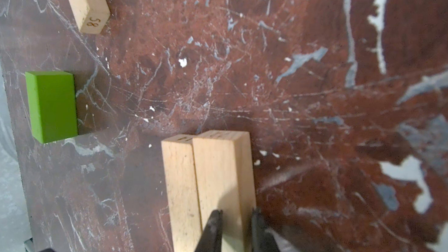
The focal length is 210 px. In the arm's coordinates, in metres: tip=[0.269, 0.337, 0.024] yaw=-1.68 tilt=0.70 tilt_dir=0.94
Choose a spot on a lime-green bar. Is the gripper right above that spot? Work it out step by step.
Lime-green bar: pixel (51, 105)
Spot straight below the gripper: (231, 220)
Offset right in the image ≈ -0.199 m
Offset up in the image ≈ 0.034 m
Image right, in the arm's axes = (cos(yaw), sin(yaw)) = (cos(-1.68), sin(-1.68)) = (-0.109, -0.994)
Image up, in the arm's axes = (-sin(yaw), cos(yaw)) = (0.994, -0.109)
Move = offset right × image right + offset up × image up = -0.199 × (-0.109, -0.994) + 0.034 × (0.994, -0.109) = (0.055, 0.194) m
Target = tip + move = (0.269, 0.337) + (0.055, 0.194) = (0.324, 0.531) m
Distance to move = √(0.055² + 0.194²) = 0.202 m
Lined up (within 0.02 m)? 0.202 ≥ 0.02, so no
